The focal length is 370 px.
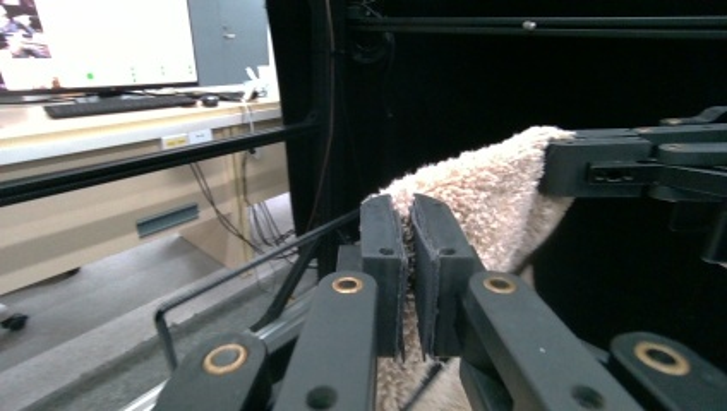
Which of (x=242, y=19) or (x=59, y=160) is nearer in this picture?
(x=59, y=160)

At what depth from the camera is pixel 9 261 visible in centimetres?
100.9

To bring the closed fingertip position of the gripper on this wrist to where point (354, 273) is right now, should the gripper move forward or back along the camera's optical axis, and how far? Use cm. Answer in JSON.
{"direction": "back", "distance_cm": 3.7}

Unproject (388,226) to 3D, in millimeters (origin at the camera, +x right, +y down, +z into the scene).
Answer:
(6, 5, 93)

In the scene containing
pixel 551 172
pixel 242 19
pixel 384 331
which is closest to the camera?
pixel 384 331

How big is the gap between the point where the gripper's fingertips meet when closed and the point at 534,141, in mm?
87

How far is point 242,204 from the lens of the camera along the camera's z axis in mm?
1488

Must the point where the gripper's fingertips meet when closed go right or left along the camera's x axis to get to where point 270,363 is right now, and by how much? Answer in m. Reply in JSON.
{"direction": "left", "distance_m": 0.025}

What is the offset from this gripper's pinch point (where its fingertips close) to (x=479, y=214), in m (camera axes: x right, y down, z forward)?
(0.037, -0.004, 0.038)

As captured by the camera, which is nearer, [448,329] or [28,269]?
[448,329]

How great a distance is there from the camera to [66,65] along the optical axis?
1220 mm

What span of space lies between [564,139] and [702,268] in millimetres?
1029

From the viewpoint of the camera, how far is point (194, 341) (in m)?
1.29

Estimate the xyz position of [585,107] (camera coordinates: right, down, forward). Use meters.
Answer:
(0.555, -0.248, 0.926)

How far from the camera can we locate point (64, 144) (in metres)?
0.98

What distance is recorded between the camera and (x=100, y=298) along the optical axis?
147.3cm

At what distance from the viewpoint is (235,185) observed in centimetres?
145.1

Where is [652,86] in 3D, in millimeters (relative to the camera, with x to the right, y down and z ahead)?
(645, -267, 826)

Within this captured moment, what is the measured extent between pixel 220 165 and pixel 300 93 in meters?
0.41

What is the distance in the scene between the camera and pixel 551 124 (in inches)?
39.23

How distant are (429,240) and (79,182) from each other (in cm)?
92.9

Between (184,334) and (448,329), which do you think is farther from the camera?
(184,334)

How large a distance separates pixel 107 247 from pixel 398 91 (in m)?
1.08

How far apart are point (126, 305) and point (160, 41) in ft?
3.33

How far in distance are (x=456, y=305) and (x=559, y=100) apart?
1.05m

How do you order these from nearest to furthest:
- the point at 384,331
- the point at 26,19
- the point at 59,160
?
1. the point at 384,331
2. the point at 59,160
3. the point at 26,19

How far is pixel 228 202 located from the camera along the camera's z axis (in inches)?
57.28
